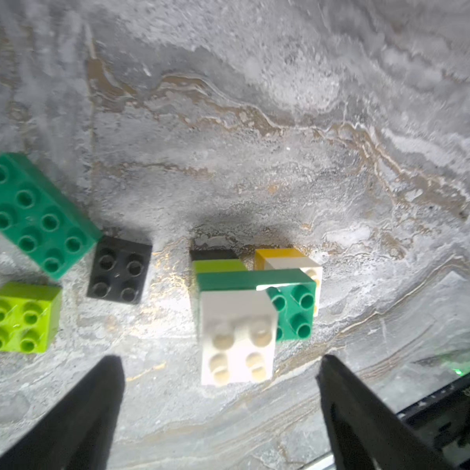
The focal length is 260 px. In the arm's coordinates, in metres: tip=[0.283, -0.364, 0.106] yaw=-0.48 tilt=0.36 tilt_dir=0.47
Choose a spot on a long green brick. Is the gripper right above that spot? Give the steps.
Long green brick: pixel (11, 193)
Where the gripper would land: (214, 349)
Error right in the image ≈ -0.095 m
Error up in the image ≈ 0.057 m
Image right, in the arm's axes = (cos(yaw), sin(yaw)) = (cos(-0.48), sin(-0.48)) = (0.887, -0.462)
Image up, in the arm's axes = (-sin(yaw), cos(yaw)) = (0.462, 0.887)
Move = error right × image right + error up × image up = -0.095 × (0.887, -0.462) + 0.057 × (0.462, 0.887) = (-0.058, 0.094) m
New position = tip + move = (0.283, -0.364) + (-0.058, 0.094) = (0.225, -0.270) m
Distance to move = √((-0.058)² + 0.094²) = 0.110 m
Lined up (within 0.02 m)? 0.110 ≥ 0.02, so no
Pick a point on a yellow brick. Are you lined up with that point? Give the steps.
Yellow brick: pixel (264, 253)
Where the gripper would land: (214, 349)
Error right in the image ≈ 0.049 m
Error up in the image ≈ 0.016 m
Image right, in the arm's axes = (cos(yaw), sin(yaw)) = (cos(-0.48), sin(-0.48)) = (0.887, -0.462)
Image up, in the arm's axes = (-sin(yaw), cos(yaw)) = (0.462, 0.887)
Move = error right × image right + error up × image up = 0.049 × (0.887, -0.462) + 0.016 × (0.462, 0.887) = (0.051, -0.008) m
New position = tip + move = (0.283, -0.364) + (0.051, -0.008) = (0.334, -0.372) m
Distance to move = √(0.051² + (-0.008)²) = 0.052 m
Lined up (within 0.02 m)? 0.052 ≥ 0.02, so no
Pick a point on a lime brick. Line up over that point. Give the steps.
Lime brick: pixel (24, 306)
Where the gripper would land: (214, 349)
Error right in the image ≈ -0.098 m
Error up in the image ≈ -0.004 m
Image right, in the arm's axes = (cos(yaw), sin(yaw)) = (cos(-0.48), sin(-0.48)) = (0.887, -0.462)
Image up, in the arm's axes = (-sin(yaw), cos(yaw)) = (0.462, 0.887)
Move = error right × image right + error up × image up = -0.098 × (0.887, -0.462) + (-0.004) × (0.462, 0.887) = (-0.089, 0.042) m
New position = tip + move = (0.283, -0.364) + (-0.089, 0.042) = (0.194, -0.322) m
Distance to move = √((-0.089)² + 0.042²) = 0.098 m
Already lined up (within 0.02 m)? 0.098 ≥ 0.02, so no
